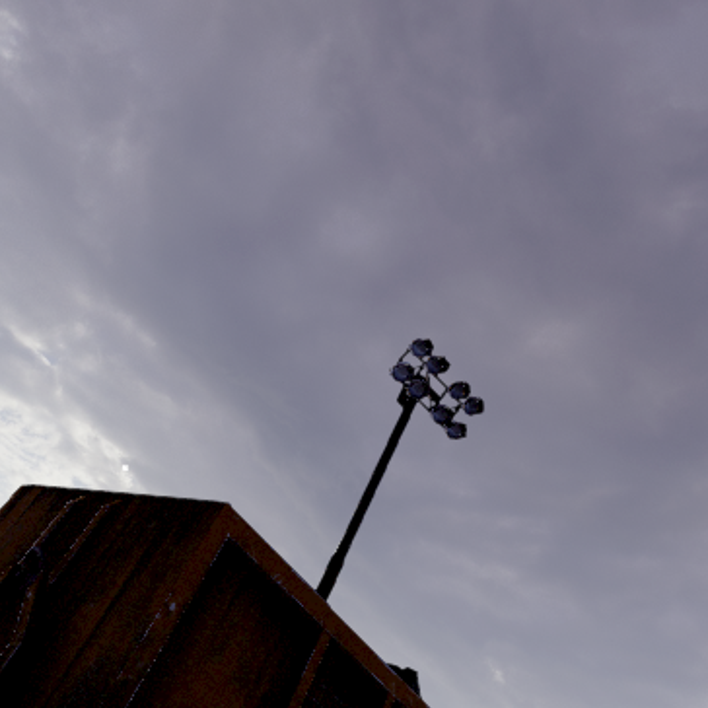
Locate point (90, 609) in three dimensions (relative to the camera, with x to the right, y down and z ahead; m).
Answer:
(-1.12, 1.10, 2.63)

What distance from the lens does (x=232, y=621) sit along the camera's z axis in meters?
2.79

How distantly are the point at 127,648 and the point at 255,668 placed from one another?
29.6 inches

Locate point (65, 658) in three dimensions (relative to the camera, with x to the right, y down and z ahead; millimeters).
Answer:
(-1159, 1232, 2478)

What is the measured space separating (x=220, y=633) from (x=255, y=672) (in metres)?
0.32

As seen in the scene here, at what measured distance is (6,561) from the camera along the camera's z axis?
3.26m

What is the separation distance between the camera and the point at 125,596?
259cm

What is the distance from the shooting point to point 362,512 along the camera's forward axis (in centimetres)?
1442

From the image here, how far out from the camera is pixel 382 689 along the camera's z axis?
3.60m

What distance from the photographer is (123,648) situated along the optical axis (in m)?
2.36

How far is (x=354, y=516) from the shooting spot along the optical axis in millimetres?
14336

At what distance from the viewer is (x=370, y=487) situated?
1483cm

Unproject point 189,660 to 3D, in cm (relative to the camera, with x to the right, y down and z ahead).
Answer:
(-69, 131, 259)

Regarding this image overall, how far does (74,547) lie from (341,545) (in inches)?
452

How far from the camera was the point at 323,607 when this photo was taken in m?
3.18
